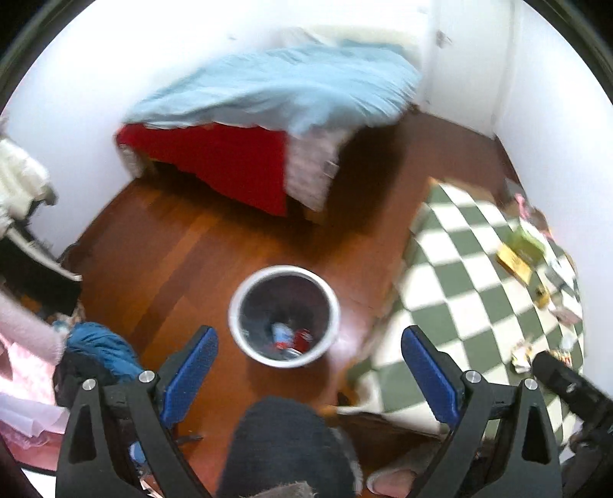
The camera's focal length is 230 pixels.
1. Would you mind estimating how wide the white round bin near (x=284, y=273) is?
25.9 centimetres
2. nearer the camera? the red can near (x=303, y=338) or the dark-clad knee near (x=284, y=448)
the dark-clad knee
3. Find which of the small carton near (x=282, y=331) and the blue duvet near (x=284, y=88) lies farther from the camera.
the small carton
